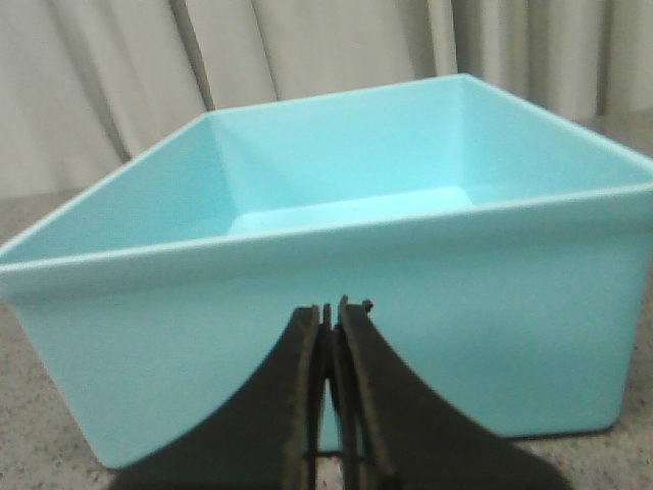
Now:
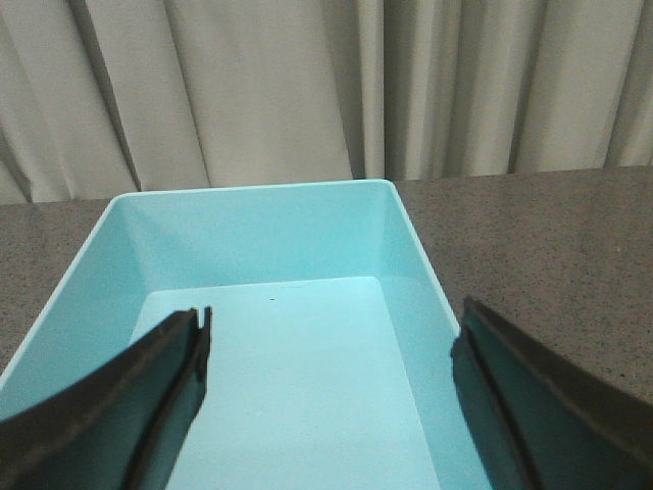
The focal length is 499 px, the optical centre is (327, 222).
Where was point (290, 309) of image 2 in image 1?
[373, 214]
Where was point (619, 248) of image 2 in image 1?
out of view
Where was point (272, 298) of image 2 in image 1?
[356, 209]
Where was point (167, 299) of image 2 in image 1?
[255, 218]
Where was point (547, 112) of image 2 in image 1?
[633, 47]
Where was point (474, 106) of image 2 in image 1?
[552, 48]
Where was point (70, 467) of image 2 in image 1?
on the gripper
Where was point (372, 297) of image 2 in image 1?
[458, 200]
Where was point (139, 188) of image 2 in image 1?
hidden
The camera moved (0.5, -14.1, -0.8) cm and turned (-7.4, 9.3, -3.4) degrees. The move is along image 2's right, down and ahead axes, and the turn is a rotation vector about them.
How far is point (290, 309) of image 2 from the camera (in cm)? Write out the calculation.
In image 1: (373, 214)
Lens distortion: small
Without the rotation = (373, 214) rotated by (7.4, -9.3, 3.4) degrees = (294, 149)
Shift in y = 149 - 309 = -160 px
Pixels from centre = 149 - 222 = -73 px
Depth = (focal length * move down - pixels from centre * move ahead) / shift = (499 * (-14.1) - (-73) * (-0.8)) / (-160) = (-7035.9 - 58.4) / (-160) = -7094.3 / (-160) = 44.3 cm
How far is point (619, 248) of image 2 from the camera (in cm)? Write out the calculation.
In image 1: out of view, so can't triangulate
Depth ≈ 52.2 cm
